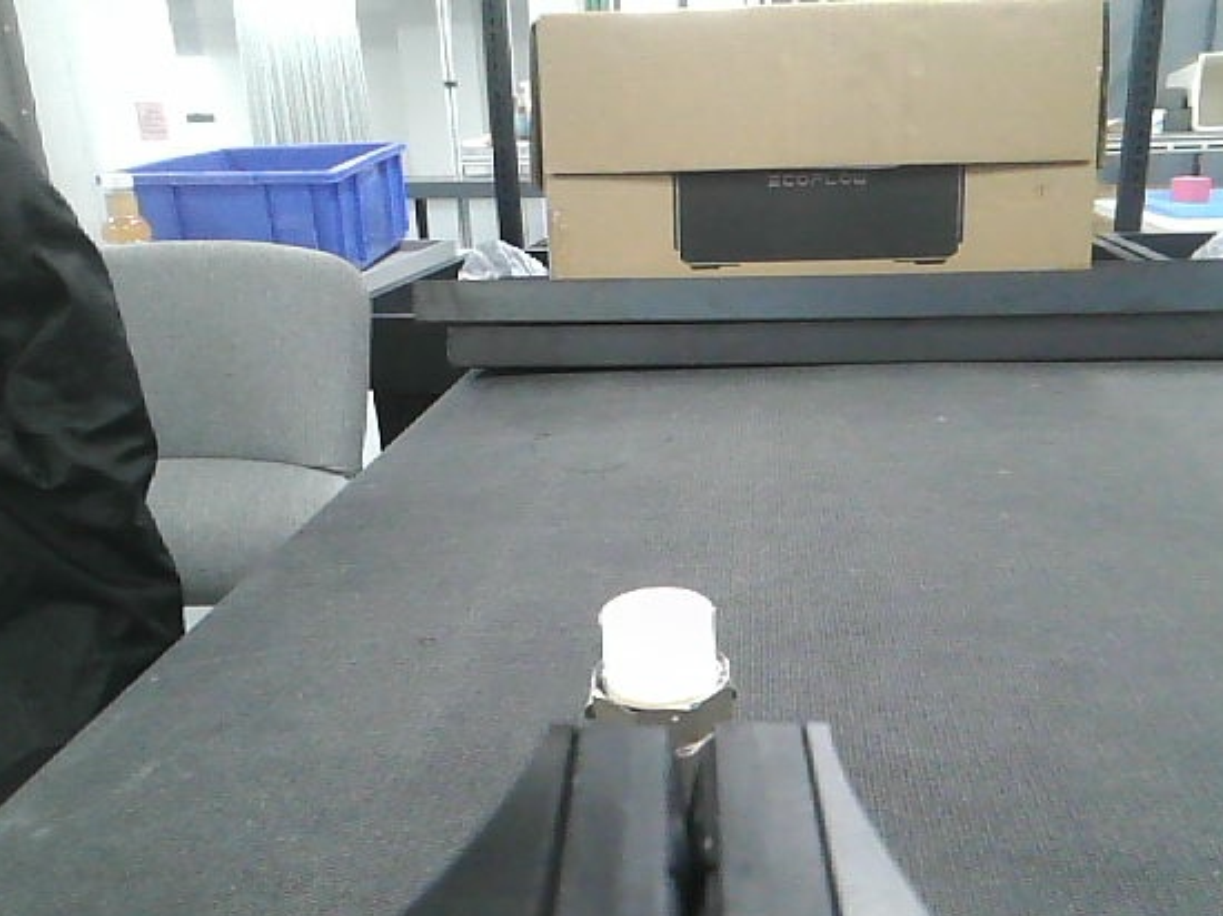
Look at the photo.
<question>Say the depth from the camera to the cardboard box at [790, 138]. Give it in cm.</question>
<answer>That's 92.4cm.</answer>
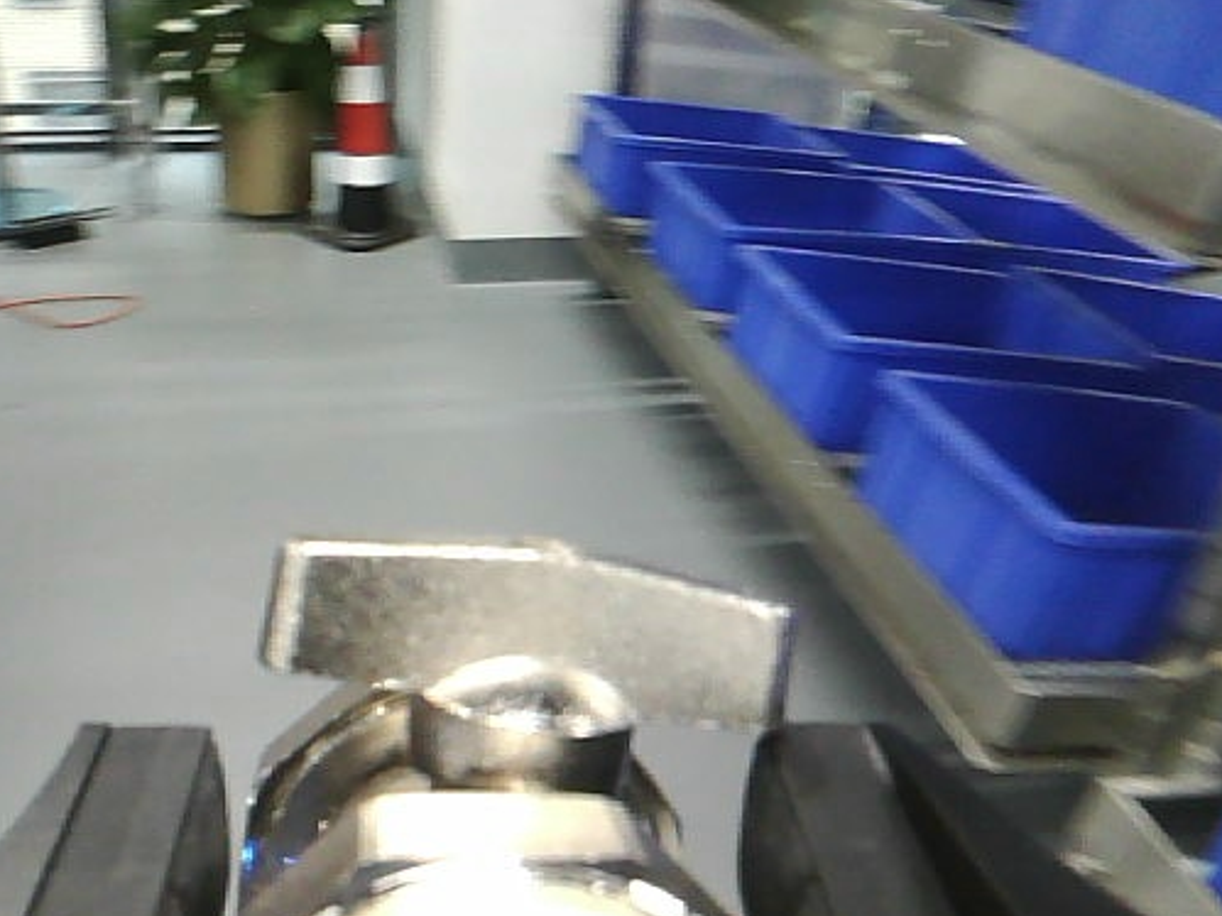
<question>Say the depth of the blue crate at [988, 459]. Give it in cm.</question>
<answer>That's 125.4cm.</answer>
